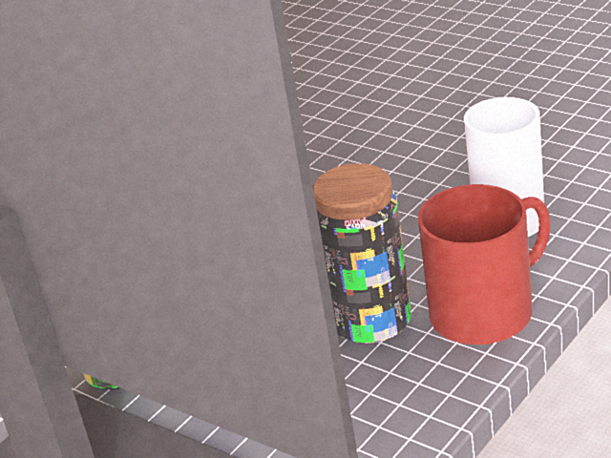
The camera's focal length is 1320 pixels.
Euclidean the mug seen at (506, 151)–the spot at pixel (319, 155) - 27.6 centimeters
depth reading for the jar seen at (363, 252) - 104.3 centimeters
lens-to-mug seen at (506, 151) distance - 114.1 centimeters
